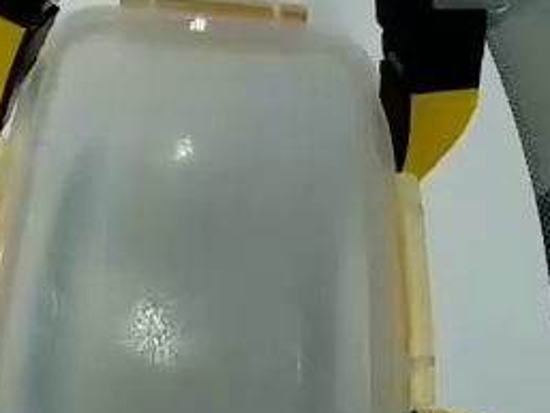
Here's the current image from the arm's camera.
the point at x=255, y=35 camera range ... 172 mm
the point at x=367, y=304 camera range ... 148 mm
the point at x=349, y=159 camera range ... 165 mm
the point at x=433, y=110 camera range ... 113 mm
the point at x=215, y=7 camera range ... 169 mm
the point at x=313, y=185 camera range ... 159 mm
